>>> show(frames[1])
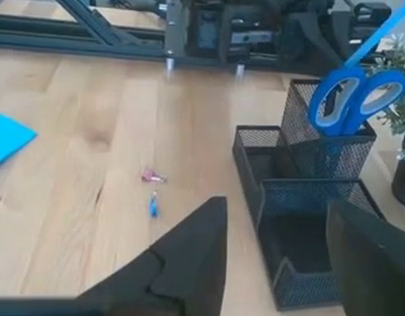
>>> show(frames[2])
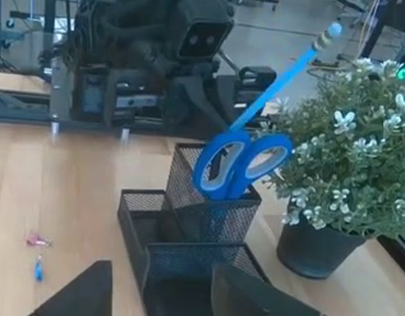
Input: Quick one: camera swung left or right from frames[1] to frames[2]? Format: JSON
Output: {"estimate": "right"}
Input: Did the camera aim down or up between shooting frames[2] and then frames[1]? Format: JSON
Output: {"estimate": "down"}
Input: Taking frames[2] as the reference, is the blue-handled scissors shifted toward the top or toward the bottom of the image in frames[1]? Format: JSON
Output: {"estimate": "toward the top"}
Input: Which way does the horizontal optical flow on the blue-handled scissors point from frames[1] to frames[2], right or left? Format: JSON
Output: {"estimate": "left"}
